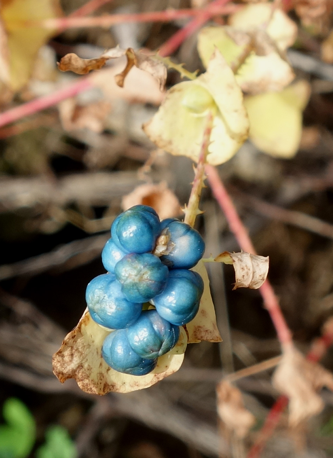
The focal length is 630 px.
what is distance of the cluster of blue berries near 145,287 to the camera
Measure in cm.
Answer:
Depth: 5.0cm.
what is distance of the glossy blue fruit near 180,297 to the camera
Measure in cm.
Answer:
Depth: 5.1cm.
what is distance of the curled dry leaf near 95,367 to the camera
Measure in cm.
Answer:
Depth: 5.8cm.
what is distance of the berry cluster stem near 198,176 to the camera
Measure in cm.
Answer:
Depth: 5.9cm.
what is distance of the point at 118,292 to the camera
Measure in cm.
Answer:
Depth: 5.2cm.
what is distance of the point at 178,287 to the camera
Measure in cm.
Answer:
Depth: 5.1cm.
